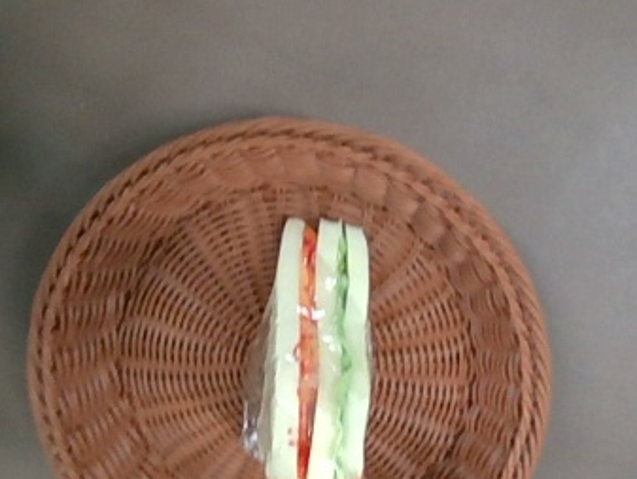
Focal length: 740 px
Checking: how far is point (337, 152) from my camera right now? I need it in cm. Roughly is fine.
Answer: I'd say 38 cm.
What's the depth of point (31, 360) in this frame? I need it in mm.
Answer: 420 mm, roughly.
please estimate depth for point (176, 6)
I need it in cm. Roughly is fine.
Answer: Looks like 44 cm.
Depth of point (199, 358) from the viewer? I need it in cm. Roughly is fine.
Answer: Approximately 45 cm.
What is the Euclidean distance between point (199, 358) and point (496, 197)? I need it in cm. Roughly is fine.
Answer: Close to 20 cm.
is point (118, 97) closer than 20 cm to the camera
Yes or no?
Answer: No.
